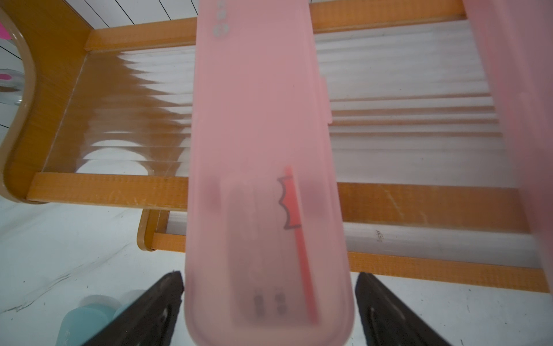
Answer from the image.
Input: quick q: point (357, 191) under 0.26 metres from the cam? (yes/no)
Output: Yes
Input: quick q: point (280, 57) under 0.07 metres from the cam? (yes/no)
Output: No
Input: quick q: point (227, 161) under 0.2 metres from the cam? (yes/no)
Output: Yes
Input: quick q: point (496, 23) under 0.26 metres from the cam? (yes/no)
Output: Yes
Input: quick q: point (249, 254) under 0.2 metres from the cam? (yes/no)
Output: Yes
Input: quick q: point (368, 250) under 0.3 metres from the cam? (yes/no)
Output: Yes
